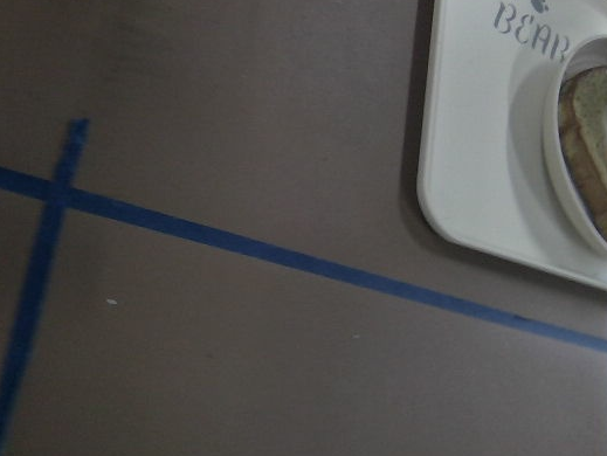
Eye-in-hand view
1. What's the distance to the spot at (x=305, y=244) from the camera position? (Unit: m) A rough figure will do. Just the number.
0.30
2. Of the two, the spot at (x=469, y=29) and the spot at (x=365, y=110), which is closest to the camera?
spot at (x=365, y=110)
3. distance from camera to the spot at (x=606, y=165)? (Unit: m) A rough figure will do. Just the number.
0.40
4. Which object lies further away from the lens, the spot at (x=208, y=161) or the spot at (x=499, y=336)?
spot at (x=499, y=336)
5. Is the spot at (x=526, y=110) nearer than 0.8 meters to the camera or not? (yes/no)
yes
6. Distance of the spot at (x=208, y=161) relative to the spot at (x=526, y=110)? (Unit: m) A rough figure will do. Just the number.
0.25
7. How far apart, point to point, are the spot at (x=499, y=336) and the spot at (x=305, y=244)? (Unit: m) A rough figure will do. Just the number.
0.15
